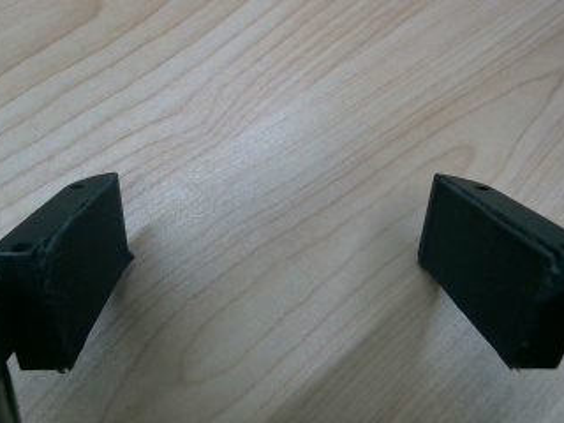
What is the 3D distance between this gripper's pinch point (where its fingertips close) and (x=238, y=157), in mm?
19

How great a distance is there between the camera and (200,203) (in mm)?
112

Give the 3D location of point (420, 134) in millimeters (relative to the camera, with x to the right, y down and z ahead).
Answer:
(44, -25, 127)

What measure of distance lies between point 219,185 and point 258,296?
1.38 inches

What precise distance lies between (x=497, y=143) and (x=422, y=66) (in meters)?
0.037

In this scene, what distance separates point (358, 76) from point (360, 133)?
23 mm

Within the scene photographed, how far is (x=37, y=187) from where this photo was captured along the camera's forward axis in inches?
4.27

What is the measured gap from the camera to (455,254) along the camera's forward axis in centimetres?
8.7

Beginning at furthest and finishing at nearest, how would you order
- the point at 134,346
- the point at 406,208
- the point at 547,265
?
1. the point at 406,208
2. the point at 134,346
3. the point at 547,265

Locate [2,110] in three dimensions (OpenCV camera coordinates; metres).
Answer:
(-0.092, -0.034, 0.118)

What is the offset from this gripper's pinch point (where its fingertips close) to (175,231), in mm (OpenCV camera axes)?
(-26, 10, 0)

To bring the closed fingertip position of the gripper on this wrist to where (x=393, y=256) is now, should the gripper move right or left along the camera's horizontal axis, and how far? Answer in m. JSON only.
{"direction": "right", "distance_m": 0.035}

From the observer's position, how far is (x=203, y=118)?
123mm

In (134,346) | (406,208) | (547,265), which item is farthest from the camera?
(406,208)

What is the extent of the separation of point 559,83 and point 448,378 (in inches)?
4.31

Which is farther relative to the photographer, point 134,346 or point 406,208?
point 406,208

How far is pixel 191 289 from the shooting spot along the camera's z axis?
0.102 metres

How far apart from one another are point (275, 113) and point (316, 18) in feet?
0.154

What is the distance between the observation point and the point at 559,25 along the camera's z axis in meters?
0.151

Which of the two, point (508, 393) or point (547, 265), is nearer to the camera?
point (547, 265)

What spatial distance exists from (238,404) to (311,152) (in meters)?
0.074

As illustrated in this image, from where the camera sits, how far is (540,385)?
0.099 m

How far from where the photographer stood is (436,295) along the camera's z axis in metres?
0.107

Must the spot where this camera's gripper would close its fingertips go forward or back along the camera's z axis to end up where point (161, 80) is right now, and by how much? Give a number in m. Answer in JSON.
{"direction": "forward", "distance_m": 0.020}

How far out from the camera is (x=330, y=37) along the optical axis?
0.463ft

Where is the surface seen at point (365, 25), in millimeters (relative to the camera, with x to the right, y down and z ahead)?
(31, -69, 145)
